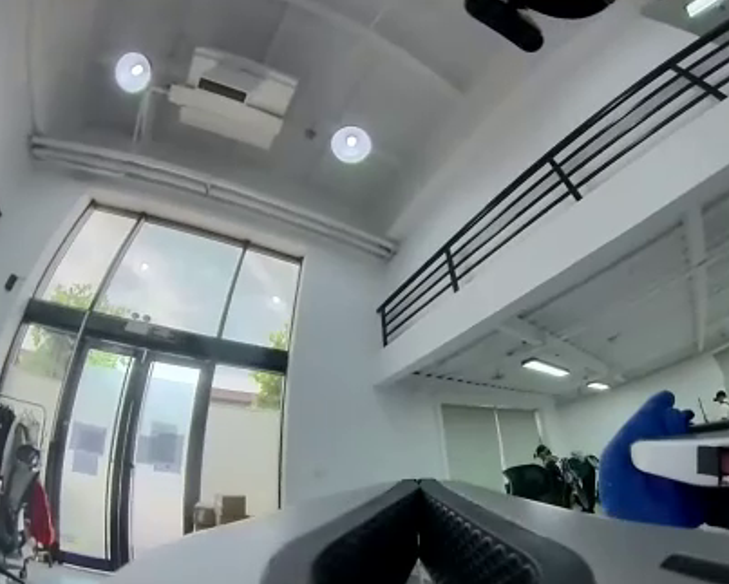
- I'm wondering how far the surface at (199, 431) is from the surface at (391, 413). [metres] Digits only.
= 2.55
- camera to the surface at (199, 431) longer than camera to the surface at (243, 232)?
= No
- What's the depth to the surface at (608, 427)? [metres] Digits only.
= 4.20
